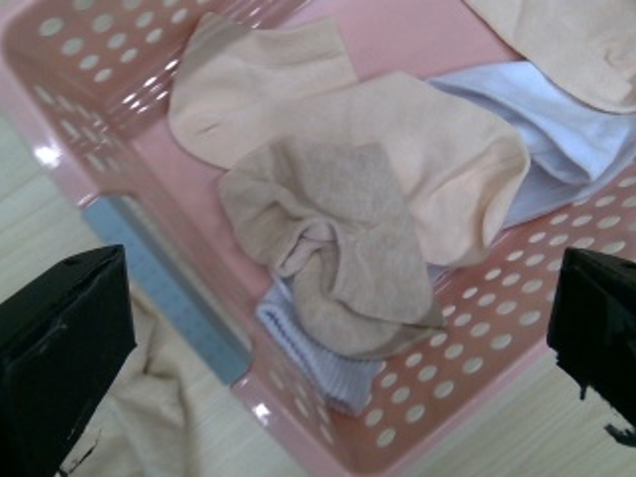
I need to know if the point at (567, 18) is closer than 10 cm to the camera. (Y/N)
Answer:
N
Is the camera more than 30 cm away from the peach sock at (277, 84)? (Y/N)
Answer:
N
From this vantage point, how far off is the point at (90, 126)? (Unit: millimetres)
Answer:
175 mm
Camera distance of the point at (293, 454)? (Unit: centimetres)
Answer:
15.4 cm
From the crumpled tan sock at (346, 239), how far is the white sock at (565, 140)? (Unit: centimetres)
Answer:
11.2 cm
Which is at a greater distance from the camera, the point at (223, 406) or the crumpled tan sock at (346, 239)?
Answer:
the point at (223, 406)
